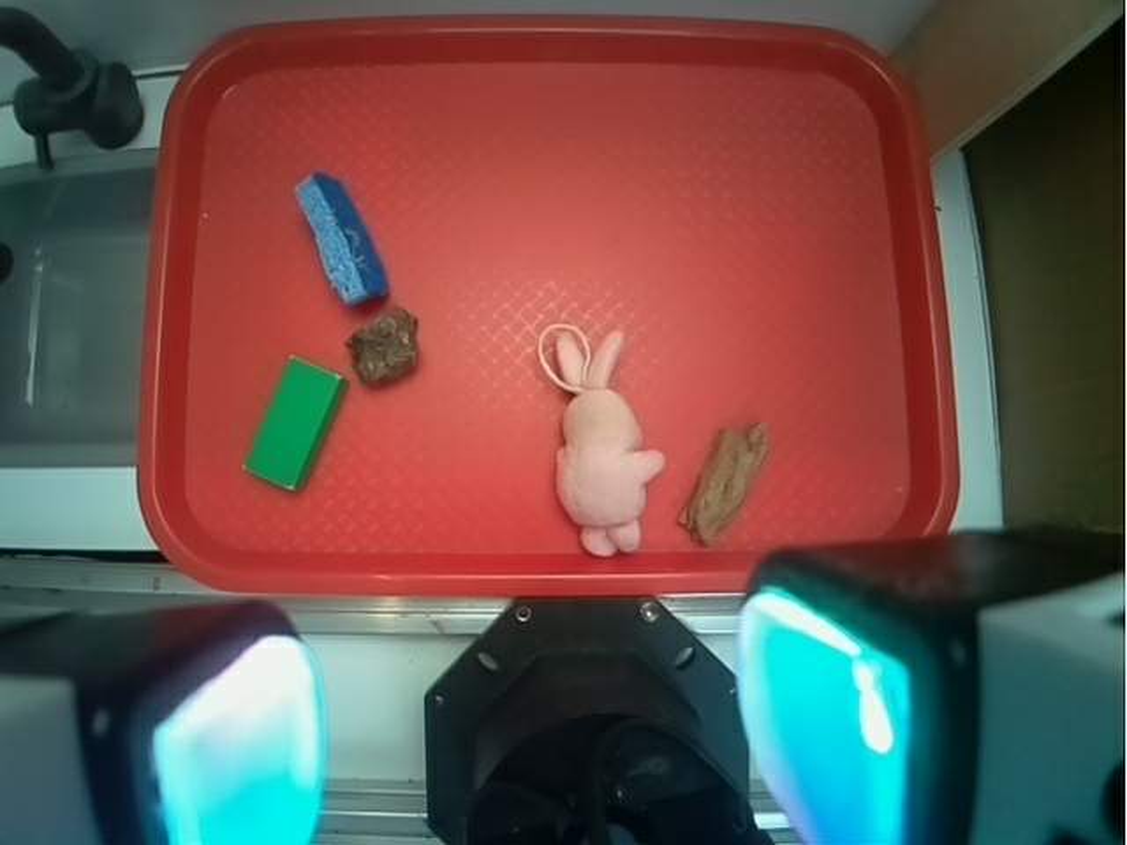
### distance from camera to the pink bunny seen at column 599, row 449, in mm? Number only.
263

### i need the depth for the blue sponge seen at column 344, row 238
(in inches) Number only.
10.6

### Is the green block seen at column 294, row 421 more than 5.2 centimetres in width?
No

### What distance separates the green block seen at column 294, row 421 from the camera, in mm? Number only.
278

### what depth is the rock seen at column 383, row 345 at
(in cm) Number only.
27.0

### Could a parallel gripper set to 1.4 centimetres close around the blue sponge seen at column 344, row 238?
No

